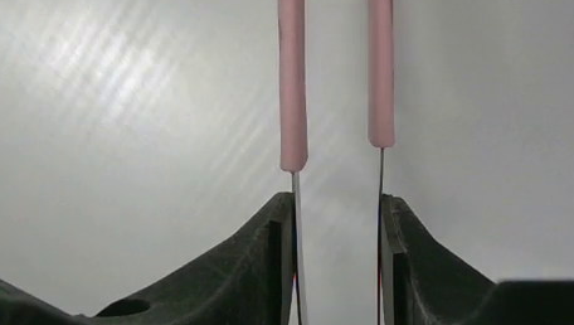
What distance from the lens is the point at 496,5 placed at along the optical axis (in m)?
0.17

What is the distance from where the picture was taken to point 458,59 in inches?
7.20

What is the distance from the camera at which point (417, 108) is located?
190 mm

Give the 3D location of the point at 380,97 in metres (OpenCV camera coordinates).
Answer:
(0.033, -0.023, 0.187)

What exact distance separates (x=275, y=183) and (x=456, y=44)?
82 mm

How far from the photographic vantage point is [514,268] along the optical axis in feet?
0.69

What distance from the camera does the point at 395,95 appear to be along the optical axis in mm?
189

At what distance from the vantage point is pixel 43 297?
230mm

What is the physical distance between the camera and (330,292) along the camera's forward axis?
0.22 m

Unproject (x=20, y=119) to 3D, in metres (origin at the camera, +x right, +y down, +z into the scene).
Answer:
(-0.092, -0.016, 0.204)

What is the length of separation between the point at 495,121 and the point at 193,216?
0.384 feet

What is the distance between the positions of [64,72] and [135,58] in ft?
0.08

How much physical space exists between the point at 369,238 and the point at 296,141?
4.9 cm

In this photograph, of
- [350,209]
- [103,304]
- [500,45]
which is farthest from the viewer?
[103,304]

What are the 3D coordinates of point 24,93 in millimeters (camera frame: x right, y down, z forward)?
(-90, -24, 201)

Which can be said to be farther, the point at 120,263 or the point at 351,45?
the point at 120,263

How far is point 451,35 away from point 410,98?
2.6 centimetres

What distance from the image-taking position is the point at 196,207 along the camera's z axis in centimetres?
21.1

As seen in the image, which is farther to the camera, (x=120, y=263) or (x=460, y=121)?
(x=120, y=263)

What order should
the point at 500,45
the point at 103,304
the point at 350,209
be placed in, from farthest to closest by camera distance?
the point at 103,304 > the point at 350,209 > the point at 500,45

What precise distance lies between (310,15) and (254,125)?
43 millimetres

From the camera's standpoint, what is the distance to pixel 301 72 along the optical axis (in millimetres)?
188

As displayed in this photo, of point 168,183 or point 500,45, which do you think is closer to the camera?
point 500,45
